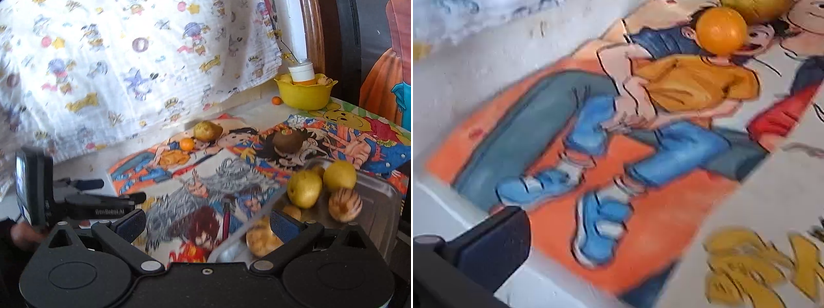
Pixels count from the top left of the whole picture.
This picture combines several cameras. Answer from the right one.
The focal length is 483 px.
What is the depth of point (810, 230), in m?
0.19
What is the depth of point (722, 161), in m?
0.24
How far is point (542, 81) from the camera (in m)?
0.29
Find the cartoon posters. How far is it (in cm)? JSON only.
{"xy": [655, 125], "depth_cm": 26.3}
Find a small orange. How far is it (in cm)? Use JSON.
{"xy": [721, 30], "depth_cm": 31.9}
